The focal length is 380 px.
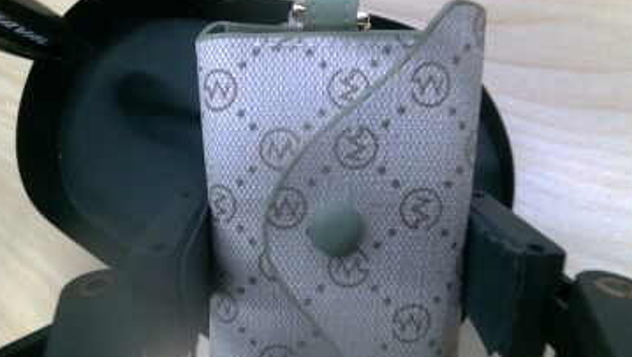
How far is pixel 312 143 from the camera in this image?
72mm

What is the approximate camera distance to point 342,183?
0.241 ft

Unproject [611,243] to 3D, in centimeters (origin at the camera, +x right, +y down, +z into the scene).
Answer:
(10.5, 2.3, 14.1)

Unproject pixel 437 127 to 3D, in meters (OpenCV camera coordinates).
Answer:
(0.022, -0.009, 0.071)

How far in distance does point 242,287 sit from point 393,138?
4.3 cm

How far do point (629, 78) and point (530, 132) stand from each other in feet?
0.120

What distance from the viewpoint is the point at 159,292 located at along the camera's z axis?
0.211 ft

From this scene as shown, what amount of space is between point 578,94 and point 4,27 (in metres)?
0.274

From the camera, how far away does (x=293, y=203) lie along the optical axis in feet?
0.243

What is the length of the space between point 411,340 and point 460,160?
0.037 meters

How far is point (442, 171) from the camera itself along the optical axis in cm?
7.3

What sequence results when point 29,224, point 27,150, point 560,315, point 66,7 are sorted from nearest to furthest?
point 560,315
point 27,150
point 29,224
point 66,7

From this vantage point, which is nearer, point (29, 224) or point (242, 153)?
point (242, 153)

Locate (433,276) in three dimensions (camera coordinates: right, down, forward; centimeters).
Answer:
(2.3, 2.0, 7.7)

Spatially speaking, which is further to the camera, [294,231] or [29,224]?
[29,224]

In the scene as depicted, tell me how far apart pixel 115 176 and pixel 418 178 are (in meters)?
0.221

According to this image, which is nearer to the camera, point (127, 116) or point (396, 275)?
point (396, 275)

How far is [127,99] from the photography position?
243 mm

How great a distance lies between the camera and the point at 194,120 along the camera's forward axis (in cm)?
21.8

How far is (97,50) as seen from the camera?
0.853 ft

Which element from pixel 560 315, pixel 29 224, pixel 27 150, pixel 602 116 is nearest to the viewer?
pixel 560 315

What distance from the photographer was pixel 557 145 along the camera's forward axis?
0.499ft

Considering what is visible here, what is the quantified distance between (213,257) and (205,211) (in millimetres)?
10
